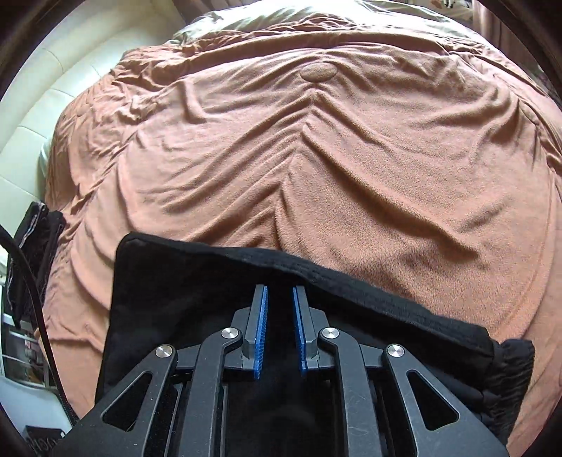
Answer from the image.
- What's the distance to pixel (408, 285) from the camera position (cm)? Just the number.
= 12.3
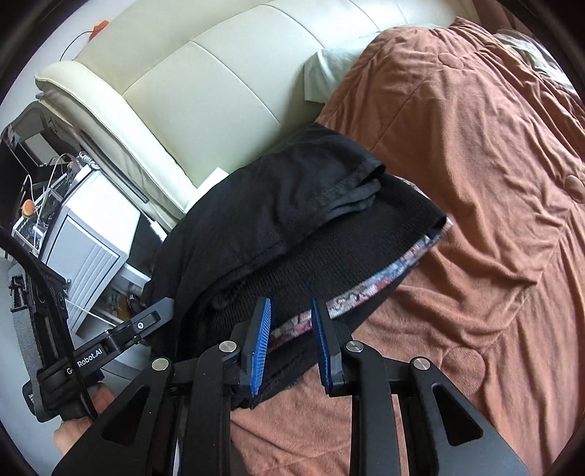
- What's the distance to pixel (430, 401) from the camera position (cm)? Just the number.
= 4.7
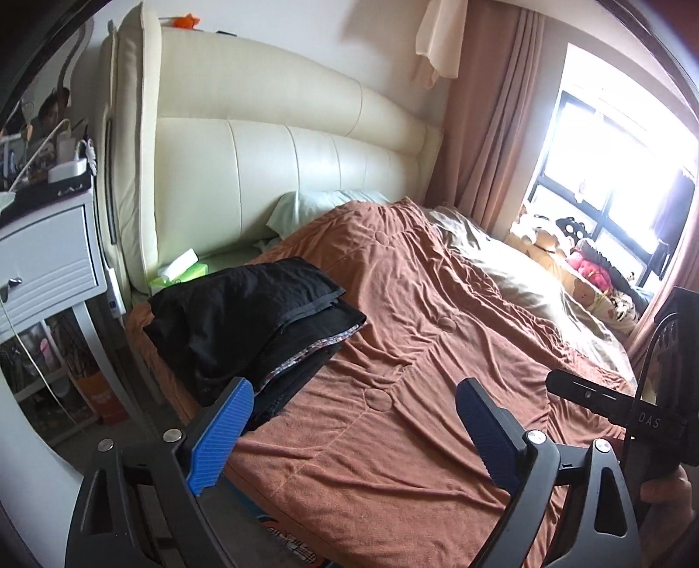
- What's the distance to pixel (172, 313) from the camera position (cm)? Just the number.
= 33.4
